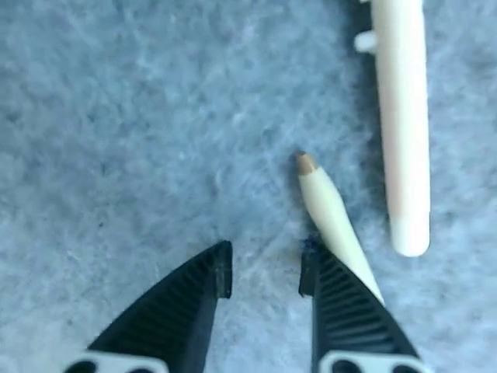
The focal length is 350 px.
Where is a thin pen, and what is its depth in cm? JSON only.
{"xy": [326, 205], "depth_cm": 11.0}
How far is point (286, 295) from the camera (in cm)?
12.9
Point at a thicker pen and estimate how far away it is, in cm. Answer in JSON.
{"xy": [403, 125], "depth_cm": 9.8}
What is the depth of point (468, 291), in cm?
12.8
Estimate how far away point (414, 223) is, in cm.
11.0
